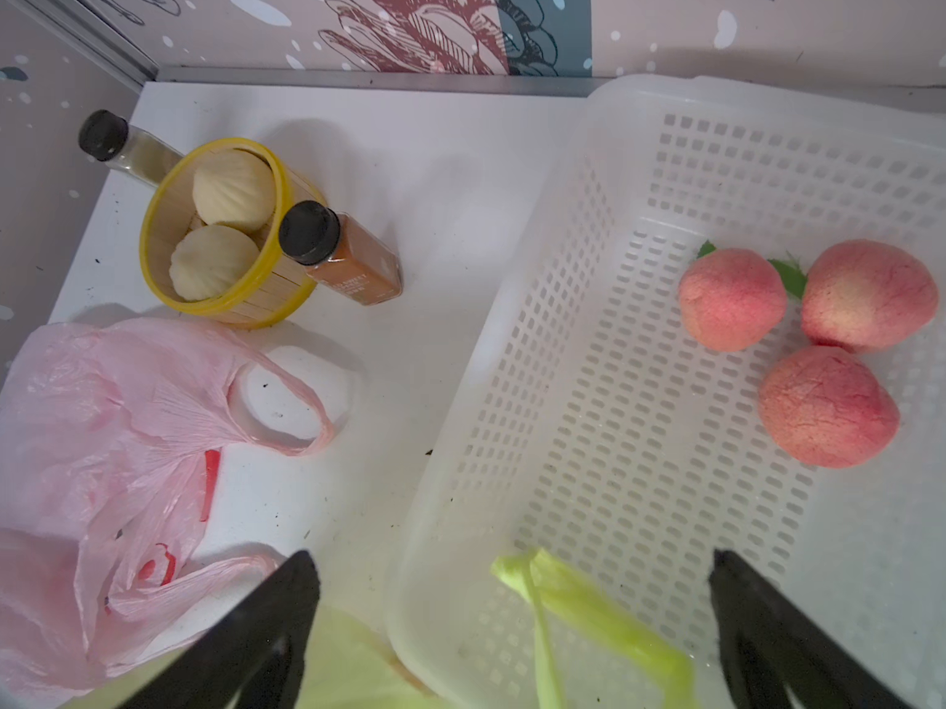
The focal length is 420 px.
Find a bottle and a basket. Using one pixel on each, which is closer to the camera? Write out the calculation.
Bottle: at (346, 258), depth ≈ 31.2 cm
Basket: at (272, 289), depth ≈ 37.8 cm
Comparison: 31.2 < 37.8
Answer: bottle
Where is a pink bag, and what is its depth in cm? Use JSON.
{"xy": [59, 581], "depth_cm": 37.4}
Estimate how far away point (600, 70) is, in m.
0.411
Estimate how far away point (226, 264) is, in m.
0.366
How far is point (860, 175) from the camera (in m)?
0.240
